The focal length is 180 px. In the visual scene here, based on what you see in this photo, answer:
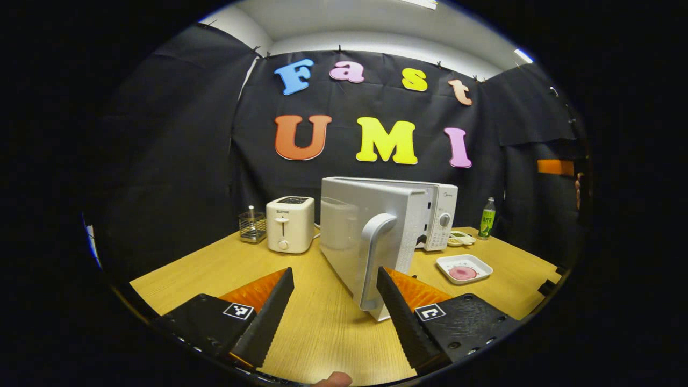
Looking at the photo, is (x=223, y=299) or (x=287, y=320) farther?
(x=287, y=320)

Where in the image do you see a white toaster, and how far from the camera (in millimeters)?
[289,223], 432 millimeters

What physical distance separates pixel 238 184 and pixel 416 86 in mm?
1251

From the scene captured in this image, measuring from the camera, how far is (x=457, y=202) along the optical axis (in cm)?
83.7

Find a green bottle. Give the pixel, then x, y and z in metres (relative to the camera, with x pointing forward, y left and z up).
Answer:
(487, 217), at (0.512, -0.596, -0.100)

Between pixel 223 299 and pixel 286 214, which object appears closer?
pixel 223 299

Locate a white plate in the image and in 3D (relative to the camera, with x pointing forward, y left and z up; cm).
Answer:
[449,261], at (38.8, -30.4, -21.2)

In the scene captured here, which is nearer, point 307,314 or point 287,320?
point 287,320

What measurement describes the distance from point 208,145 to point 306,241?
0.738 meters

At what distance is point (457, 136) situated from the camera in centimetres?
80.3

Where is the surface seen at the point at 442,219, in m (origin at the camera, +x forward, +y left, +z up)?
(0.442, -0.294, -0.079)

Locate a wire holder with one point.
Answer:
(251, 225)

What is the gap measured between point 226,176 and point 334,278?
819 mm

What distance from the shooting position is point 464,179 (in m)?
0.825

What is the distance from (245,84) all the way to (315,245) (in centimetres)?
115.8

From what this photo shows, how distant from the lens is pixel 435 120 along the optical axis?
0.815m

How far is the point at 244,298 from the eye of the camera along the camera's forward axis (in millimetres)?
77

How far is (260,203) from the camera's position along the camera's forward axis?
0.840 m

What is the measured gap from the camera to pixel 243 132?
2.588 ft

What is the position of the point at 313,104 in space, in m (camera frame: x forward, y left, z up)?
(0.817, 0.159, 0.577)

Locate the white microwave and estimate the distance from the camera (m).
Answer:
(435, 215), 0.443 m

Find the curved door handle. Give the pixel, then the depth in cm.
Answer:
(372, 258), 17.2 cm

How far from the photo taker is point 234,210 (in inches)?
32.46
